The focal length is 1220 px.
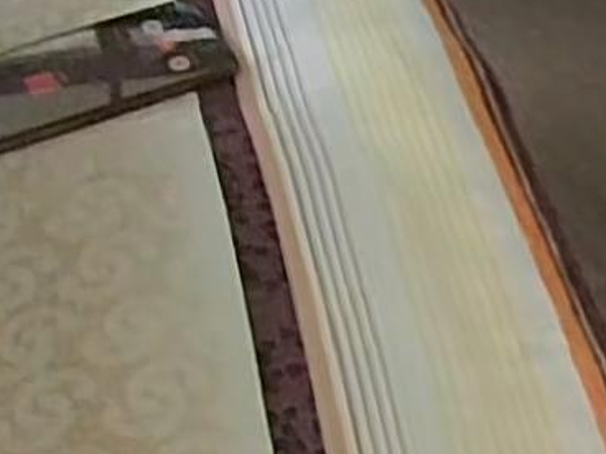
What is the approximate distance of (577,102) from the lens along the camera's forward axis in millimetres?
1883

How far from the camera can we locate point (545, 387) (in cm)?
63.5

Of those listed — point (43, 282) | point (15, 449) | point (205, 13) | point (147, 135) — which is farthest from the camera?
point (205, 13)

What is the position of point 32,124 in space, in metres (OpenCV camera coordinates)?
(-0.160, -0.061, 0.710)

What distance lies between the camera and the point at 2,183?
0.68 m

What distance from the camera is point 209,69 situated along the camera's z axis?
29.75 inches

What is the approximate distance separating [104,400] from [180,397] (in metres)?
0.04

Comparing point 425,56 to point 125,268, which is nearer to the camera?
point 125,268

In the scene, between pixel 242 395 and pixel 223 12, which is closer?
pixel 242 395

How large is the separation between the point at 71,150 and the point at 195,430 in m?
0.21

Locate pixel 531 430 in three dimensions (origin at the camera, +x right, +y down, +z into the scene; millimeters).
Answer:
(112, 101, 619)

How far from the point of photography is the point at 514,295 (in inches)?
26.21

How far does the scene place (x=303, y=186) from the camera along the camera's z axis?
69.5cm

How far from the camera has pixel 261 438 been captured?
0.57m

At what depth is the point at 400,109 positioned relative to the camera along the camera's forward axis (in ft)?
2.49

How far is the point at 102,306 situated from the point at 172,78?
18.8 cm

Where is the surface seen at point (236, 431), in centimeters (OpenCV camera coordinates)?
(-3.1, 9.5, 56.8)

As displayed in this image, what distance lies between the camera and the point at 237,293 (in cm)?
62.3

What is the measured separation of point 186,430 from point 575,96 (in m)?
1.44

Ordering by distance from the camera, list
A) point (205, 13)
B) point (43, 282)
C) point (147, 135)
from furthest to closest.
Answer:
point (205, 13) > point (147, 135) > point (43, 282)

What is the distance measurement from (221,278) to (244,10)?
24.3 centimetres

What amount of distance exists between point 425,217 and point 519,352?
0.10m

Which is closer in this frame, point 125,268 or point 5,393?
point 5,393
